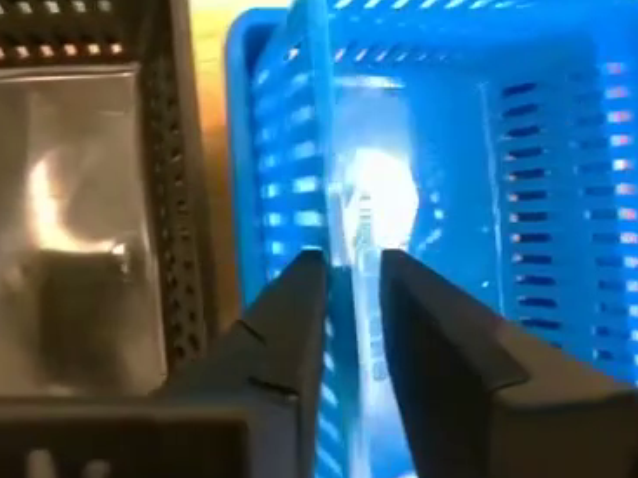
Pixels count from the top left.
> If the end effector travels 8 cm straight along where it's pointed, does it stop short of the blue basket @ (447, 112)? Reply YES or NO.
YES
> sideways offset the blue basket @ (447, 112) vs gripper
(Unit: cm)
4.0 cm to the right.
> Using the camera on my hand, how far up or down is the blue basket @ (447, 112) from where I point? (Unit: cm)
0.7 cm up.
